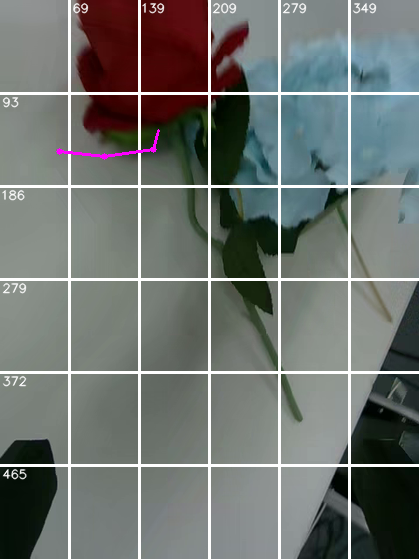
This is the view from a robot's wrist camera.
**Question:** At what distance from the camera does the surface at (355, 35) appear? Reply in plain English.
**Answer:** I'd estimate 0.330 m.

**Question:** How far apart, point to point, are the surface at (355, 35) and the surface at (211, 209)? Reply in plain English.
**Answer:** Somewhere around 0.251 m.

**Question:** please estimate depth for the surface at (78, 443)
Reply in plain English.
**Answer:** Its depth is about 0.197 m.

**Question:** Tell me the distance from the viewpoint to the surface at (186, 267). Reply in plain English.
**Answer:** I'd estimate 0.234 m.

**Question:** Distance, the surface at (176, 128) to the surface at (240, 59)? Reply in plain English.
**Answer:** It's about 0.085 m.

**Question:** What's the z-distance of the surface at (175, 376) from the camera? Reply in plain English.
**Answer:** Estimated at 0.230 m.

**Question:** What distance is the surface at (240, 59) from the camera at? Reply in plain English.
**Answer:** 0.255 m.

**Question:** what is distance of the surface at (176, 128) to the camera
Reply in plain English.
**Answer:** Estimated at 0.226 m.

